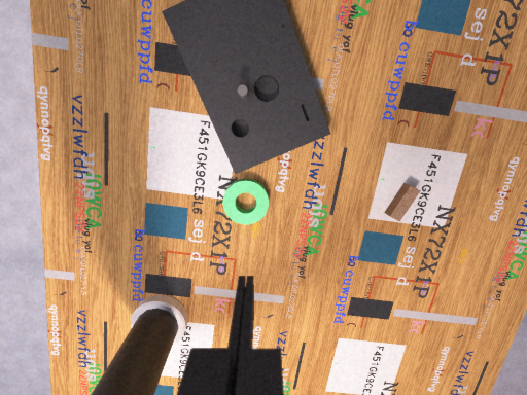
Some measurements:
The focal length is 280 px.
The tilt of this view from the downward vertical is 15°.
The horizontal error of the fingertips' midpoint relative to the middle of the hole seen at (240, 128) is 0.08 m.
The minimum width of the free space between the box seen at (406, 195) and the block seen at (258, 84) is 0.14 m.
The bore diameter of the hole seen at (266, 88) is 0.03 m.
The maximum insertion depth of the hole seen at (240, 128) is 0.02 m.
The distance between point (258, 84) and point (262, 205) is 0.17 m.
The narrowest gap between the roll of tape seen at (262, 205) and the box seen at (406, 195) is 0.18 m.
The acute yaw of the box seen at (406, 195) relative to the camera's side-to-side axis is 62°.
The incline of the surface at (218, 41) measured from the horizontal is 0°.
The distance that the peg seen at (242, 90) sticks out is 0.03 m.
